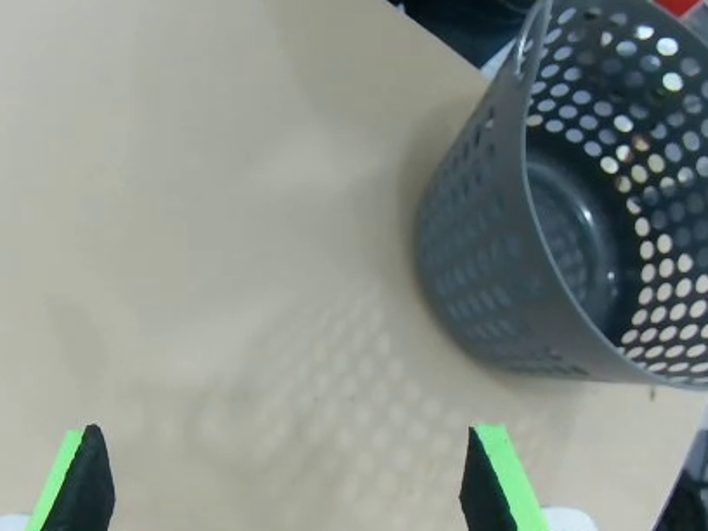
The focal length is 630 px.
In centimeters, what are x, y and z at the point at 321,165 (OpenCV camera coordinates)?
(-2.4, -7.5, 47.0)

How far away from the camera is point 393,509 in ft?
1.391

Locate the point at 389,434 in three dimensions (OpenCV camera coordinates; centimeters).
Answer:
(2.6, 12.0, 43.5)

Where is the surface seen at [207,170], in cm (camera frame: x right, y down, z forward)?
(-10.6, -6.9, 44.5)

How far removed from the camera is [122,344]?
400mm

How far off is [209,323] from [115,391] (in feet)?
0.259

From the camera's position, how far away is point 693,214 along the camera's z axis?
427 millimetres

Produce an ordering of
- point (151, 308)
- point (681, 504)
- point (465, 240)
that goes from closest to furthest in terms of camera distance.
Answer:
point (465, 240), point (151, 308), point (681, 504)

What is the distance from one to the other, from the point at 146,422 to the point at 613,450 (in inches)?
14.59

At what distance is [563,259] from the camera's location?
50.3cm

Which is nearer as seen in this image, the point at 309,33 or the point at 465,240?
the point at 465,240

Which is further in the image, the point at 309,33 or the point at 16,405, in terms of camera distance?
the point at 309,33

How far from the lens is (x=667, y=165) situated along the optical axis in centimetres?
43.8

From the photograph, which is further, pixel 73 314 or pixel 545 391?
pixel 545 391

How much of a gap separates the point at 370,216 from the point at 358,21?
17.6cm

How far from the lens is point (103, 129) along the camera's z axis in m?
0.430

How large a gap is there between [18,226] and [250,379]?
197 mm

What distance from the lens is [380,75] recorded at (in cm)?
50.4

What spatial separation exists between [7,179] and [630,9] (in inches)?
17.57

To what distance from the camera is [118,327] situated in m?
0.402

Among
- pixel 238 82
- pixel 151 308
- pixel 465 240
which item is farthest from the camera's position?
pixel 238 82

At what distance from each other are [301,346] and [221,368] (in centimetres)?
5.8

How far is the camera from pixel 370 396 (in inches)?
17.26
